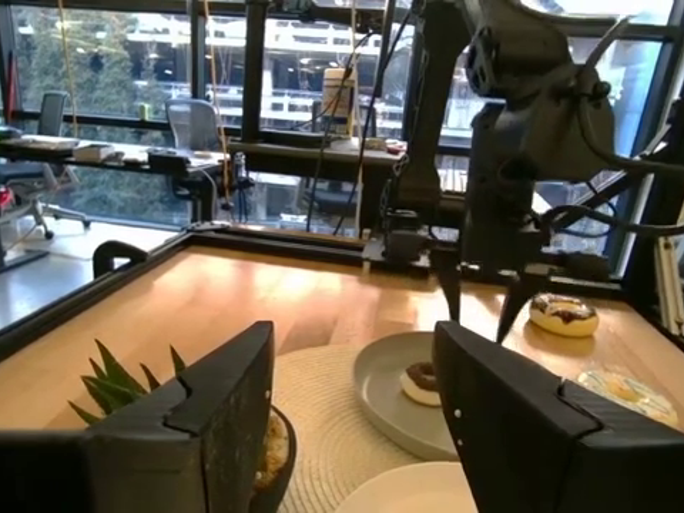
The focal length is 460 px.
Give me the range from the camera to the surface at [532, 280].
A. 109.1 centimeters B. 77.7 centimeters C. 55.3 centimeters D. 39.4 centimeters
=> D
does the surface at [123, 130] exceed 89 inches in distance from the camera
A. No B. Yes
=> B
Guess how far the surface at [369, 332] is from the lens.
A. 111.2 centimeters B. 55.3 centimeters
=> B
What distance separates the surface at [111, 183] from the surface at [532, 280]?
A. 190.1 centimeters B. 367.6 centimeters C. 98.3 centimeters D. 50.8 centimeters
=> B
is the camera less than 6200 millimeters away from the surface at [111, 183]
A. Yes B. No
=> A
